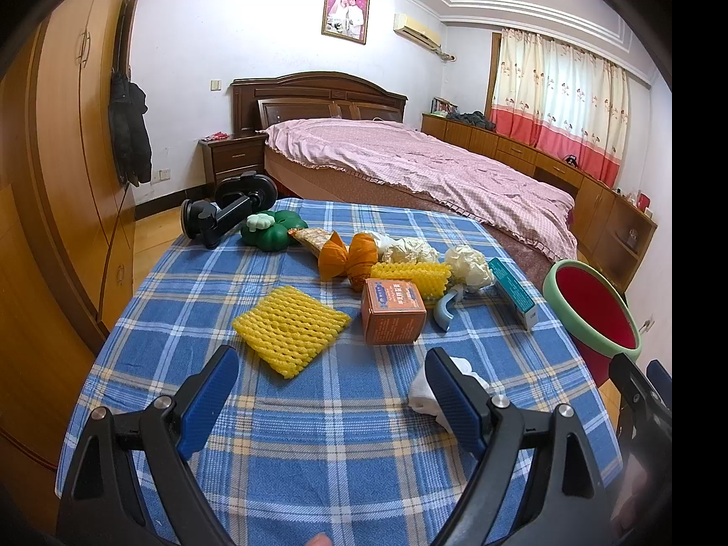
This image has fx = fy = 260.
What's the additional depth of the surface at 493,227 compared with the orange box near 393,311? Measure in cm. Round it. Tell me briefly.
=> by 52 cm
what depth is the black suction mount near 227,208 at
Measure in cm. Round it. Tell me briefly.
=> Roughly 35 cm from the viewpoint.
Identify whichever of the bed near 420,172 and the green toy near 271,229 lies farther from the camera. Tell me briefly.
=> Looks like the bed.
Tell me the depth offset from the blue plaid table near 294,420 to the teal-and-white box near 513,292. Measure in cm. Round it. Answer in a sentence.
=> It's 7 cm deeper.
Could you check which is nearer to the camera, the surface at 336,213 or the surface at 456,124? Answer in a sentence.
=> It looks like the surface at 336,213 is nearer.
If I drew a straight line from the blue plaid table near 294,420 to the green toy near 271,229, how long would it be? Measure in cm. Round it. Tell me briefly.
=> ~24 cm
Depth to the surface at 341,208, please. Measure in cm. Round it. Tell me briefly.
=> Depth: 47 cm.
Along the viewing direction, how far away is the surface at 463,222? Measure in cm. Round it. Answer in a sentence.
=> The depth is 47 cm.
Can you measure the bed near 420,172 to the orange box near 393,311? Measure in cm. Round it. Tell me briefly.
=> About 97 cm apart.
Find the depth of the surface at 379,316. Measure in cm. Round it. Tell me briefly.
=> Depth: 21 cm.
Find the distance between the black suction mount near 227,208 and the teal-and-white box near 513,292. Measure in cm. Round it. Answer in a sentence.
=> My estimate is 39 cm.
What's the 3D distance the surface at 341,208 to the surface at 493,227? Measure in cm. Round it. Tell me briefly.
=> Approximately 58 cm.
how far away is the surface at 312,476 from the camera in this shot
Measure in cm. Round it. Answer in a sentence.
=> I'd say 14 cm.
